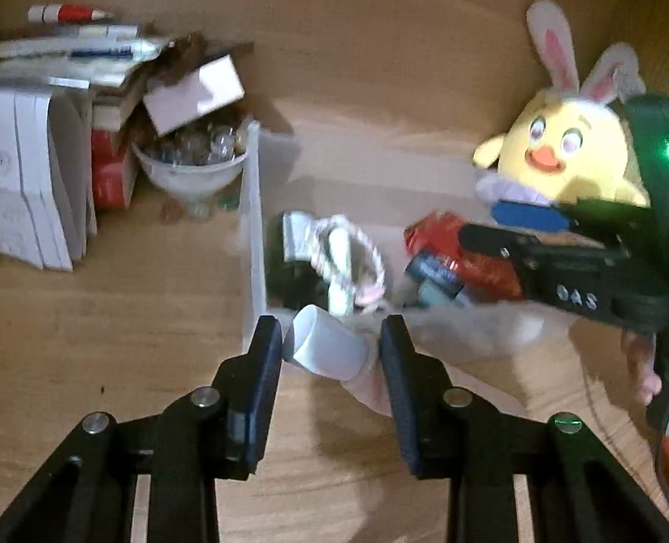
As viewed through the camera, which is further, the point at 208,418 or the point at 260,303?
the point at 260,303

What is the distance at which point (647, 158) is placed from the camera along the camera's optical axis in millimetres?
108

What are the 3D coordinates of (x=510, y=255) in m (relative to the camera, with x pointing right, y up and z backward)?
(0.098, 0.007, -0.191)

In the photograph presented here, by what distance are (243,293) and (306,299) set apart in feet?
0.17

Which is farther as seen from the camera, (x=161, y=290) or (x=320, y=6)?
(x=320, y=6)

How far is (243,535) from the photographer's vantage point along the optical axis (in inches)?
5.97

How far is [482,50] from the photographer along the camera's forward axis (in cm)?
33.0

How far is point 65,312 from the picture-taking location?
0.657 ft

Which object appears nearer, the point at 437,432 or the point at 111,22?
the point at 437,432

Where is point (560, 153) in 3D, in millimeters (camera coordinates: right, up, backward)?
(231, 115, -316)

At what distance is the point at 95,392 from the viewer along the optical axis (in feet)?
0.58

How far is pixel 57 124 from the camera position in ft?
0.50

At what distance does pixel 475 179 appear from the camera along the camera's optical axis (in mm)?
327

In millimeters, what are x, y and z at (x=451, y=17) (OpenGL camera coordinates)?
(119, 250, -296)

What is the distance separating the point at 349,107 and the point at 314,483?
33.4cm

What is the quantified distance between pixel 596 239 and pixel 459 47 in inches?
9.89

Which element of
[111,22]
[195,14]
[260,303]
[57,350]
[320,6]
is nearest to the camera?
[260,303]

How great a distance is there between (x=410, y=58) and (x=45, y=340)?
396mm

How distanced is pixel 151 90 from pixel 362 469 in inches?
11.33

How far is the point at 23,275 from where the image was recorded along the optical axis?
203 millimetres

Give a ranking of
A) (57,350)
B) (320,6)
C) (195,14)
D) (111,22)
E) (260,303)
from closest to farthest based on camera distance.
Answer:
1. (260,303)
2. (57,350)
3. (111,22)
4. (195,14)
5. (320,6)

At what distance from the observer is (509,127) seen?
0.42 m

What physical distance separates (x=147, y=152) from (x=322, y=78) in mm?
180
